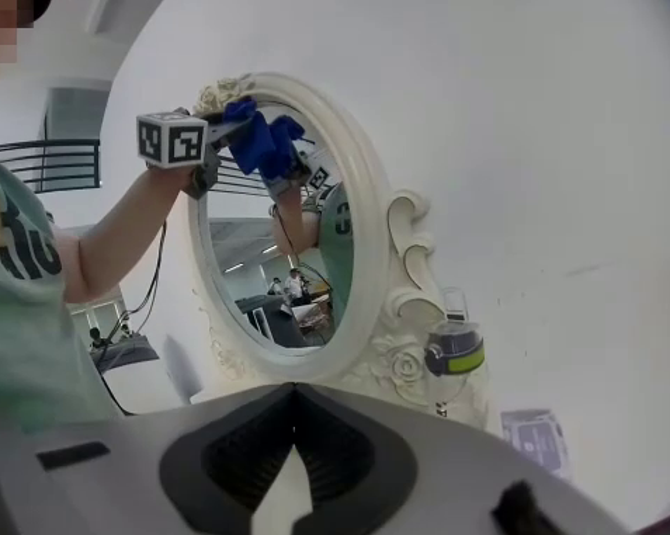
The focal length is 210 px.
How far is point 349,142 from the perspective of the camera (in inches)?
10.79

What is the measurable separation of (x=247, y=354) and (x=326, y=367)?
0.230 m

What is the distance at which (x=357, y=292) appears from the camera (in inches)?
12.10

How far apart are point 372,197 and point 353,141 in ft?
0.276

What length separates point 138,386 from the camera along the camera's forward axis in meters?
0.509

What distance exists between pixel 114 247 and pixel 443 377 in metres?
0.495

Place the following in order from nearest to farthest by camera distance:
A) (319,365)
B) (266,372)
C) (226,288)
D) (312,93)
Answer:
(312,93)
(319,365)
(266,372)
(226,288)

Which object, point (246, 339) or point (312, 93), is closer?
point (312, 93)

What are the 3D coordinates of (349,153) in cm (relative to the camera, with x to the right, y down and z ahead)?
(2.3, -15.6, 27.7)

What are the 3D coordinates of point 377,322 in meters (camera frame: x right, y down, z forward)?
(0.063, 0.079, 0.305)

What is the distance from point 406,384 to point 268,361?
296 mm

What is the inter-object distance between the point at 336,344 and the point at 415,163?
300 millimetres

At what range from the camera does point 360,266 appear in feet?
0.976

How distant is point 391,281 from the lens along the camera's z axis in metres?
0.288

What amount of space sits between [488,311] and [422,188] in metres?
0.189

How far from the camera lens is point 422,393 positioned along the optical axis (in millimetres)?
280

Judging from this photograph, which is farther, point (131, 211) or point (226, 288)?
point (226, 288)

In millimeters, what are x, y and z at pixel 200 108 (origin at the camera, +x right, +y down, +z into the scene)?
(-299, -385, 371)

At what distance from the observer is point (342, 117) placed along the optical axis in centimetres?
27.3

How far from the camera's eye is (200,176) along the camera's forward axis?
0.303m

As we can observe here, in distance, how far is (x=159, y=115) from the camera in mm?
194

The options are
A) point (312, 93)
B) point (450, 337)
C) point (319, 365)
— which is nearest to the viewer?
point (450, 337)
